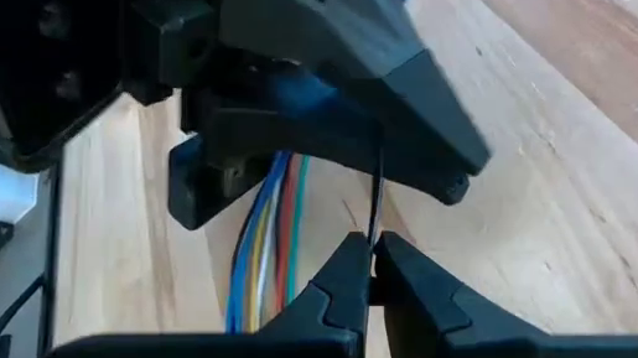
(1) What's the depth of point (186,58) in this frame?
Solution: 12 cm.
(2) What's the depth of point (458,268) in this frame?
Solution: 14 cm.
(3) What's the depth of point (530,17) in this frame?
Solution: 16 cm.
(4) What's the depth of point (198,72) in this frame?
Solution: 13 cm.
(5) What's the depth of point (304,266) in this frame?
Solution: 18 cm.
